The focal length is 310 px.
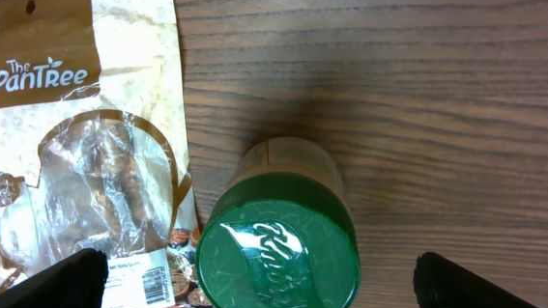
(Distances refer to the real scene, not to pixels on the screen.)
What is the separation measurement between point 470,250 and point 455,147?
73mm

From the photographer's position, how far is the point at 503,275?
8.25 inches

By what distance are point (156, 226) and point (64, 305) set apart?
0.131 meters

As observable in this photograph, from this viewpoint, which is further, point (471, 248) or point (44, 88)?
point (471, 248)

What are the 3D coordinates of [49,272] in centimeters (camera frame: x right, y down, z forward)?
(-5.2, 2.8, 7.1)

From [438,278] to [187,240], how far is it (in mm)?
162

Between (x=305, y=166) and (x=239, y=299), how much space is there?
6.3 cm

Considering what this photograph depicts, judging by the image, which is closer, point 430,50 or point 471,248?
point 430,50

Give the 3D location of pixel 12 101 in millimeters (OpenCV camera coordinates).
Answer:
(-147, -29, 170)

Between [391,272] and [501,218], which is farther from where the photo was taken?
[391,272]

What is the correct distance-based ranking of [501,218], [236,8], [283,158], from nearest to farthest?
[283,158]
[236,8]
[501,218]

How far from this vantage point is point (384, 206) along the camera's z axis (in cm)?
20.2

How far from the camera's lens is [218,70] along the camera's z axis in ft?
0.605

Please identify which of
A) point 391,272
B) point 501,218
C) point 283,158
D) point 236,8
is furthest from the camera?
point 391,272

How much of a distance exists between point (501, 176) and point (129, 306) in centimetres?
24.5

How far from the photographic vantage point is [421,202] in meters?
0.199

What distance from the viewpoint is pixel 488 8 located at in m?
0.161

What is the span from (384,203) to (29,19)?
0.234 meters

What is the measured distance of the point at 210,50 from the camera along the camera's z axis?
0.181 m

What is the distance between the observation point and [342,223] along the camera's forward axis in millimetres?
116

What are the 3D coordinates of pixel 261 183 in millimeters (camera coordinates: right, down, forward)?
(-5, 12, 124)

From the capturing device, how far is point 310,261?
0.116 m

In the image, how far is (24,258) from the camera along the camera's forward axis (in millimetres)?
199
